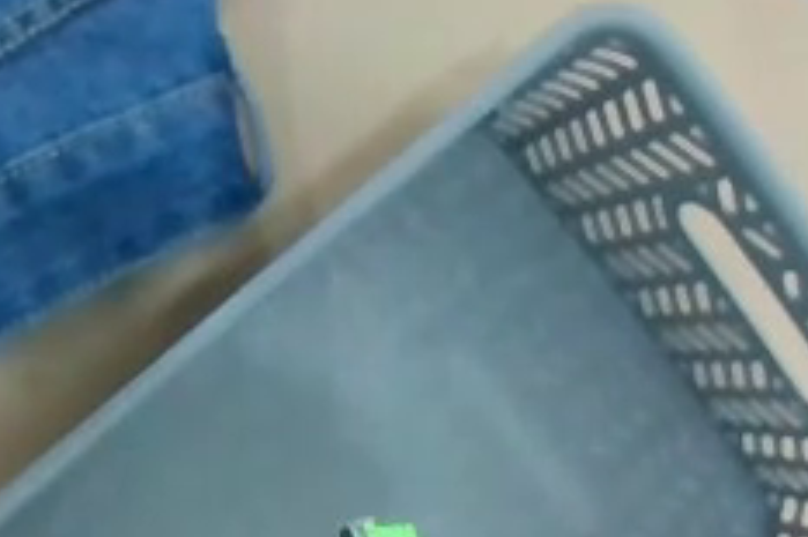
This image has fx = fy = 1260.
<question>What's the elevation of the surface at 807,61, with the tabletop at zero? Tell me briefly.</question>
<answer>Its height is 0.0 cm.</answer>
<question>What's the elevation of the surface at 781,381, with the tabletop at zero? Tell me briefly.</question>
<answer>It's 6.6 cm up.</answer>
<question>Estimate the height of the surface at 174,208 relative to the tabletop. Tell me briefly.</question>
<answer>It's 4.4 cm up.</answer>
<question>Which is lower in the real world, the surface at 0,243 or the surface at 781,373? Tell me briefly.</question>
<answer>It's the surface at 0,243.</answer>
